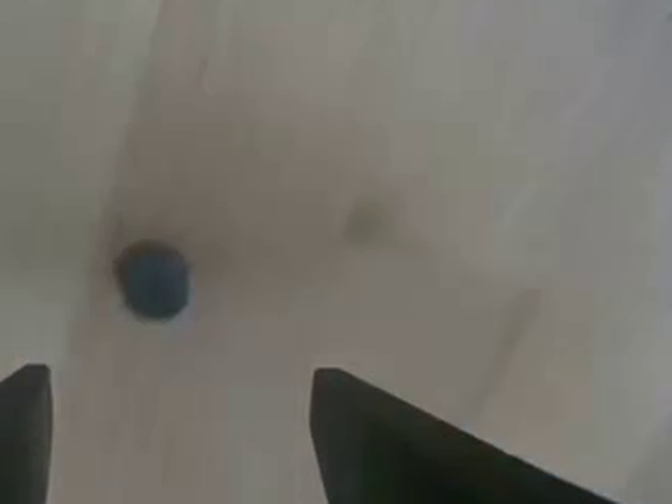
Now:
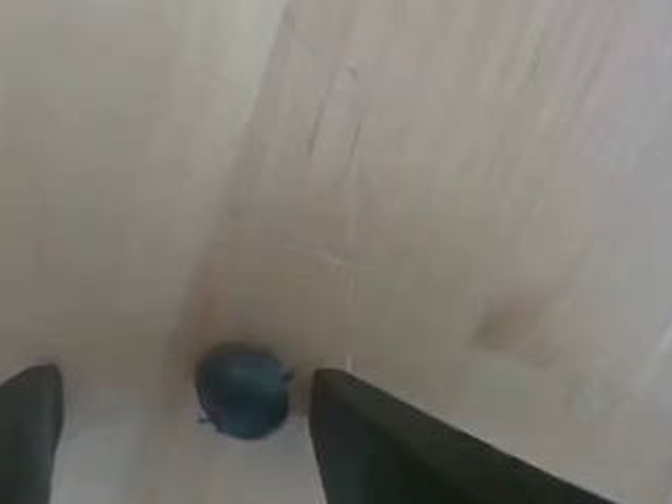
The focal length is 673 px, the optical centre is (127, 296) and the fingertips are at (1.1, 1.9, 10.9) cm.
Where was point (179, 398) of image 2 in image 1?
[104, 286]
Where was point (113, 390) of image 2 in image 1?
[49, 279]
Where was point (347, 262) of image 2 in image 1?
[234, 167]
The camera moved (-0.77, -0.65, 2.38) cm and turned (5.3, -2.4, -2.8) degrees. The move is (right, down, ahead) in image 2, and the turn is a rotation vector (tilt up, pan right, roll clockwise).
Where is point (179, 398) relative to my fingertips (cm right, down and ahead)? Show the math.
Same point in image 1: (104, 286)
Lens distortion: small
Without the rotation = (104, 286) rotated by (-5.3, 2.4, 2.8) degrees = (131, 348)
Parallax in y = 348 - 398 = -50 px
Pixels from centre = 348 - 296 = 52 px
Depth = (focal length * move down - pixels from centre * move ahead) / parallax = (673 * (-0.65) - 52 * 2.38) / (-50) = (-437.45 - 123.76) / (-50) = -561.21 / (-50) = 11.2 cm
Right of the camera = (x - centre x) * depth / focal length = (179 - 127) * 11.2 / 673 = 0.9 cm
Down from the camera = (y - centre y) * depth / focal length = (398 - 296) * 11.2 / 673 = 1.7 cm
From the fingertips = (right, down, depth) - fingertips = (0.9, 1.7, 11.2) - (1.1, 1.9, 10.9) = (-0.2, -0.2, 0.3) cm
Between the fingers? yes
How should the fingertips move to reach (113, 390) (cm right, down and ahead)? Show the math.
Same point in image 1: (49, 279)
Lens distortion: small
Without the rotation = (49, 279) rotated by (-5.3, 2.4, 2.8) degrees = (77, 338)
Parallax in y = 338 - 390 = -52 px
Pixels from centre = 338 - 296 = 42 px
Depth = (focal length * move down - pixels from centre * move ahead) / parallax = (673 * (-0.65) - 42 * 2.38) / (-52) = (-437.45 - 99.96) / (-52) = -537.41 / (-52) = 10.3 cm
Right of the camera = (x - centre x) * depth / focal length = (113 - 127) * 10.3 / 673 = -0.2 cm
Down from the camera = (y - centre y) * depth / focal length = (390 - 296) * 10.3 / 673 = 1.4 cm
From the fingertips = (right, down, depth) - fingertips = (-0.2, 1.4, 10.3) - (1.1, 1.9, 10.9) = (-1.3, -0.5, -0.6) cm
Between the fingers? yes
